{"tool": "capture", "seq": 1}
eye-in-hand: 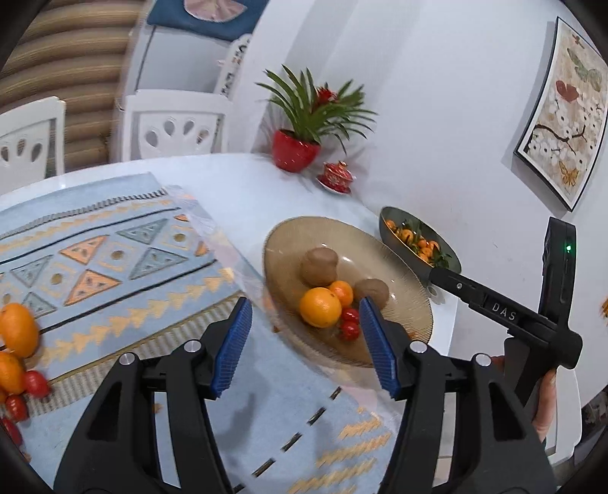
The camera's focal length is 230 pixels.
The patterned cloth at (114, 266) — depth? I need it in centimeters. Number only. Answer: 22.3
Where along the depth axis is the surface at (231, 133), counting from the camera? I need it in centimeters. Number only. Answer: 78.0
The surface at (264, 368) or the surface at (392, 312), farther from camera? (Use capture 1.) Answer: surface at (392, 312)
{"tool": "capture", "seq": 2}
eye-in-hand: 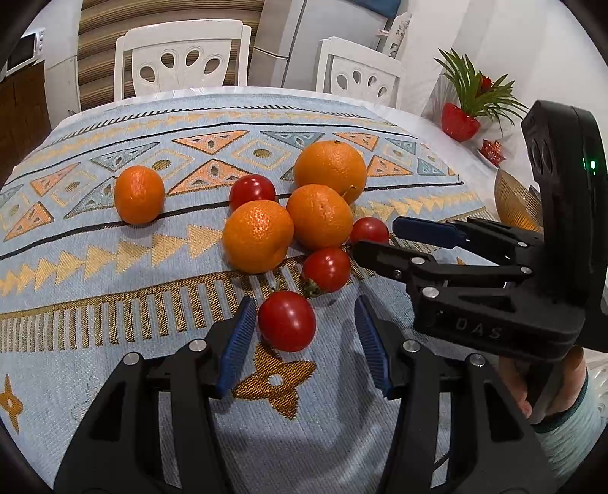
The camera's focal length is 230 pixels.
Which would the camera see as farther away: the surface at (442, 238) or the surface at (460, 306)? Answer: surface at (442, 238)
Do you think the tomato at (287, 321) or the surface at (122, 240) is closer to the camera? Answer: tomato at (287, 321)
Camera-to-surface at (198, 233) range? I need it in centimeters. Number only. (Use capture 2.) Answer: 14.6
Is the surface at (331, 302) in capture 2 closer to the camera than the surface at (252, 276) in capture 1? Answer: Yep
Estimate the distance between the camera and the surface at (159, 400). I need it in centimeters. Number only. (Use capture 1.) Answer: 14.8
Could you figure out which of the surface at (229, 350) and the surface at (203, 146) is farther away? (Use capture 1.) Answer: surface at (203, 146)
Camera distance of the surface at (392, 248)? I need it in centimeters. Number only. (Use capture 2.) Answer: 12.7
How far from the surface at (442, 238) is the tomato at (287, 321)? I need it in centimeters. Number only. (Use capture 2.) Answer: 12.6
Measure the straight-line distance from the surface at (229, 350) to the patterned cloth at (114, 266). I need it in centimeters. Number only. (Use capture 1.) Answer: 25.4
